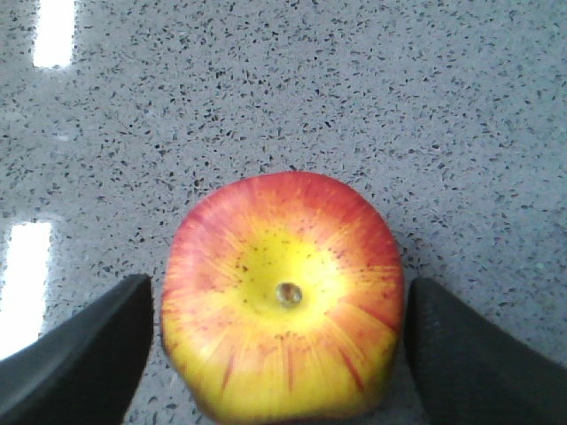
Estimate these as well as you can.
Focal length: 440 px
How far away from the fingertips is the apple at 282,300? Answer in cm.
1.9 cm

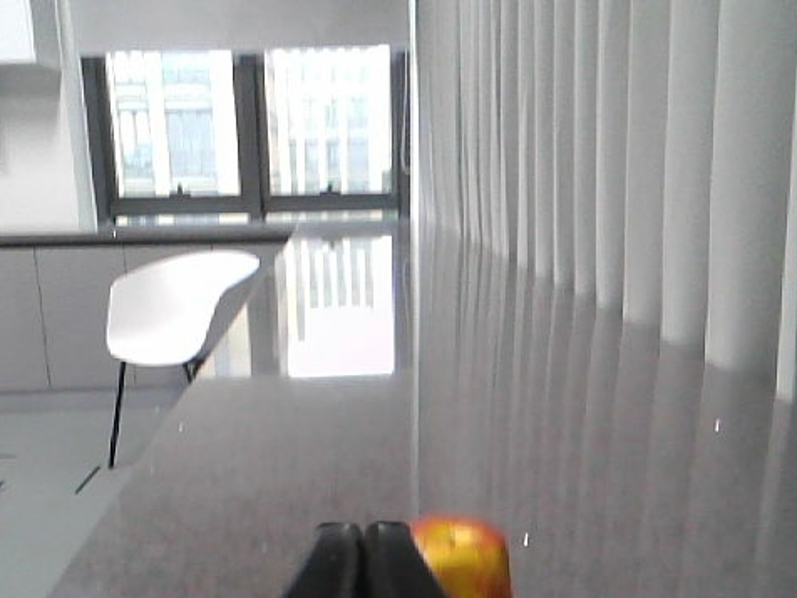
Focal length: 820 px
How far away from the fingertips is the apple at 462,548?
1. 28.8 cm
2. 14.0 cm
1

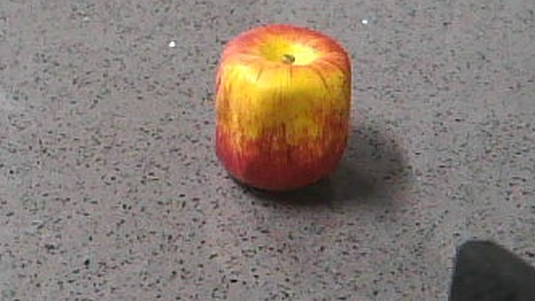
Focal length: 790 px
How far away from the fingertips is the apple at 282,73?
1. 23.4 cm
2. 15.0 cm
1

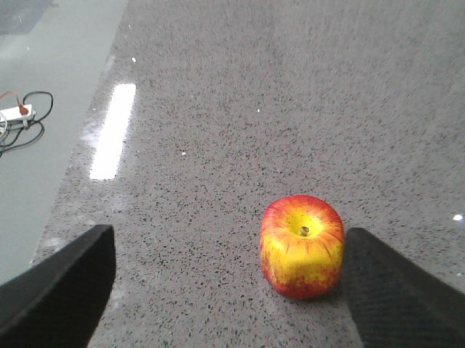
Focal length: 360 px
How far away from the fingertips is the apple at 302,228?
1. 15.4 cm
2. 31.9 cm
1

